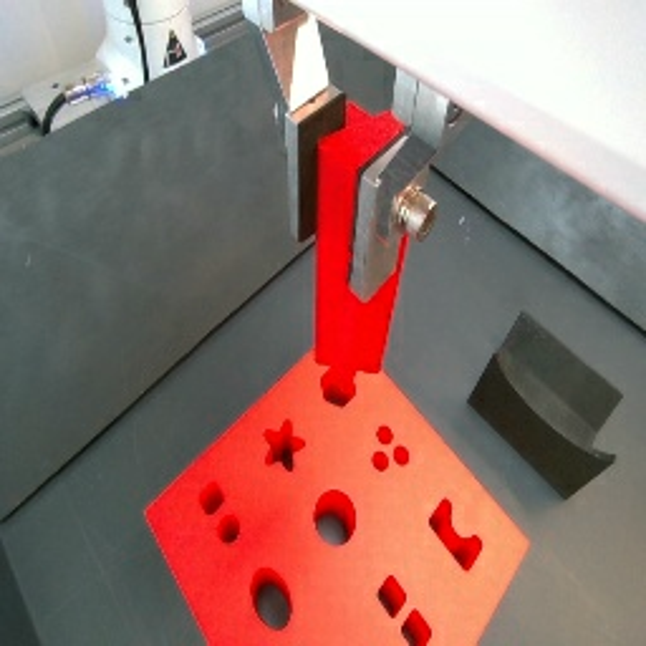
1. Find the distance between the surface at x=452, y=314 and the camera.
The camera is 50.4 cm from the surface at x=452, y=314.
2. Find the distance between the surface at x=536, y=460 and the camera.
The camera is 40.7 cm from the surface at x=536, y=460.
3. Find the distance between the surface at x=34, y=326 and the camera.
The camera is 36.5 cm from the surface at x=34, y=326.
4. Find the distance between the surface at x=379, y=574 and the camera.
The camera is 31.3 cm from the surface at x=379, y=574.
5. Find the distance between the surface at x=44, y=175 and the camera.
The camera is 36.7 cm from the surface at x=44, y=175.
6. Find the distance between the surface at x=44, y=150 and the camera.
The camera is 36.7 cm from the surface at x=44, y=150.
